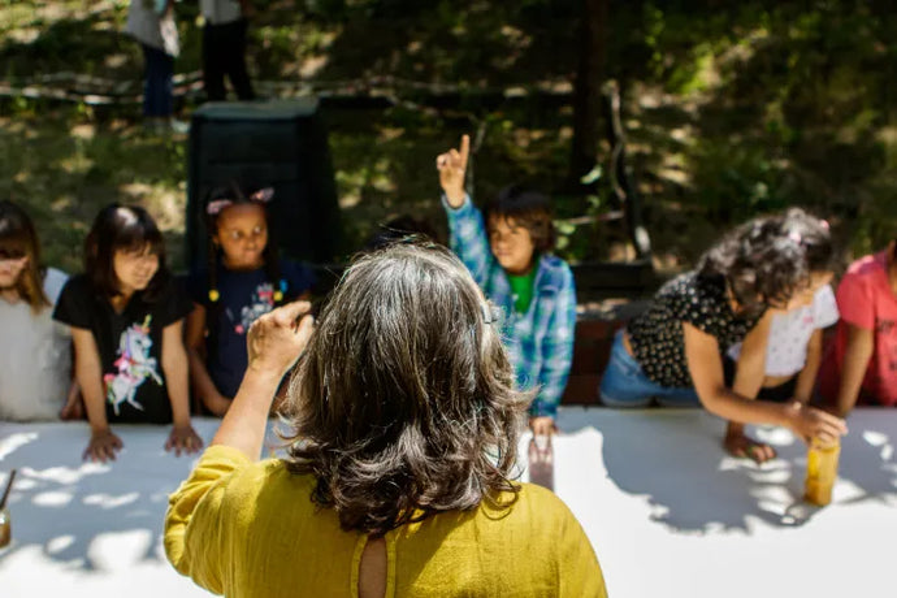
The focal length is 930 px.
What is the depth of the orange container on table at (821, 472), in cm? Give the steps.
Edge pixels: (825, 441), (818, 506)
Physical span: about 17.6 cm
Span in the image = sqrt((825 - 818)^2 + (506 - 441)^2) = 65 px
Distance from the camera = focal length * physical span / span in the image = 930 * 17.6 / 65 = 251.8 cm
